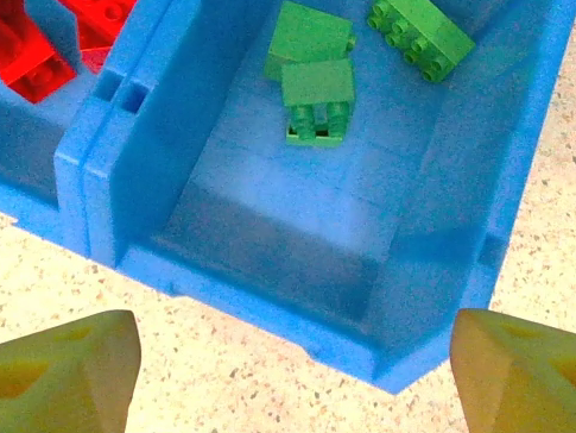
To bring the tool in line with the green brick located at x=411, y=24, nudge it right.
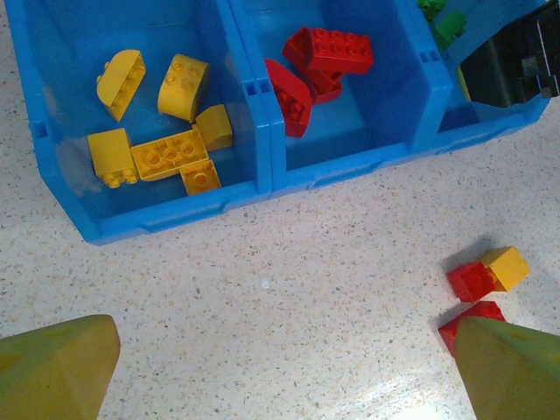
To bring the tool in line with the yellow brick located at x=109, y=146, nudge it left.
